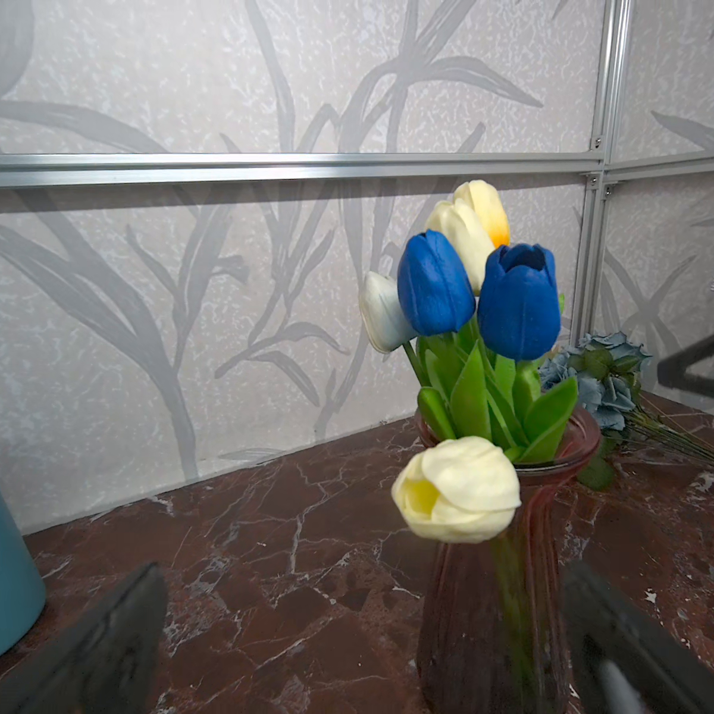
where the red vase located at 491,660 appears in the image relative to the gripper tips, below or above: below
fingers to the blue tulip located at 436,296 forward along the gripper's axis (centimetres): 9.7
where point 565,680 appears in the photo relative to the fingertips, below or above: below
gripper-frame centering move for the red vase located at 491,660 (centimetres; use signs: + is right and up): 7.9, -17.5
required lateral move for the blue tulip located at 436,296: right
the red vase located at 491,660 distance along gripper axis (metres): 0.075
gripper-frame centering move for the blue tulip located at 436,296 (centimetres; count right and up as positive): 3.2, 3.3
